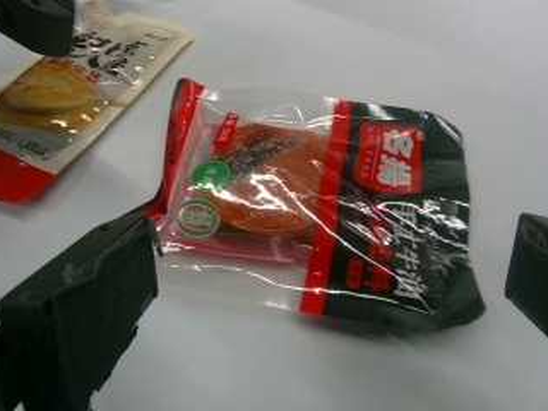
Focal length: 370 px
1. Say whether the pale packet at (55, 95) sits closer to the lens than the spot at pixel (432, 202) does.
nope
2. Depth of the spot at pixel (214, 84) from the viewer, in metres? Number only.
0.234
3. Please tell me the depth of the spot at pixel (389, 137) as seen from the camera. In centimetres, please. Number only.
18.0
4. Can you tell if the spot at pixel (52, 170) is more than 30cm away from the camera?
nope
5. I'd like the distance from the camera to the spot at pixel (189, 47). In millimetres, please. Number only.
258
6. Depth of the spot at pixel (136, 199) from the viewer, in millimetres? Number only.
192
